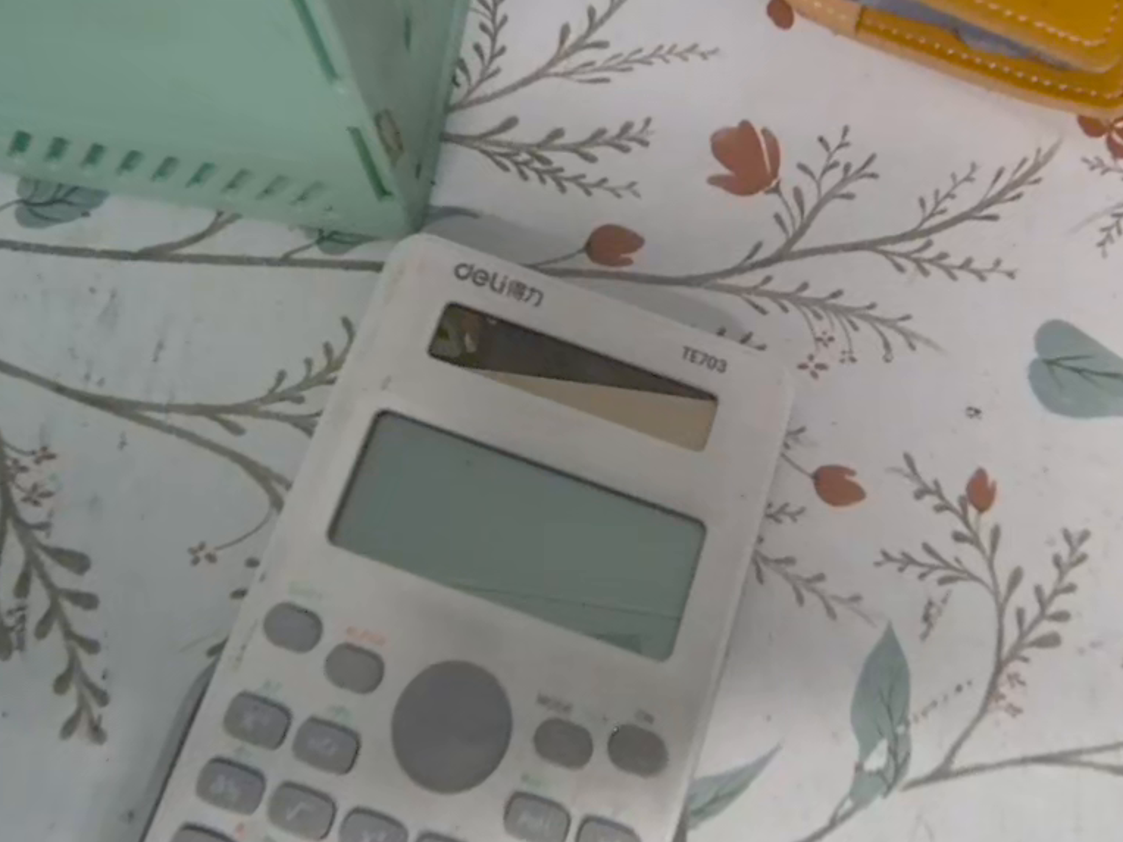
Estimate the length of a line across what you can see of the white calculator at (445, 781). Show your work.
Real size: about 7.6 cm
Endpoints: (194, 718), (676, 839)
Size in pixels = sqrt((676 - 194)^2 + (839 - 718)^2) = 497 px
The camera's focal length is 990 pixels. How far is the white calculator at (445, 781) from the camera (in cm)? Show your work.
Distance = focal length * real size / size in pixels = 990 * 7.6 / 497 = 15.1 cm
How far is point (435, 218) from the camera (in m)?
0.19
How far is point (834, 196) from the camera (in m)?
0.20
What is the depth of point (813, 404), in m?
0.19
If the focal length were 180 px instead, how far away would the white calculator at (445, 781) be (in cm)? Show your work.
Distance = focal length * real size / size in pixels = 180 * 7.6 / 497 = 2.8 cm
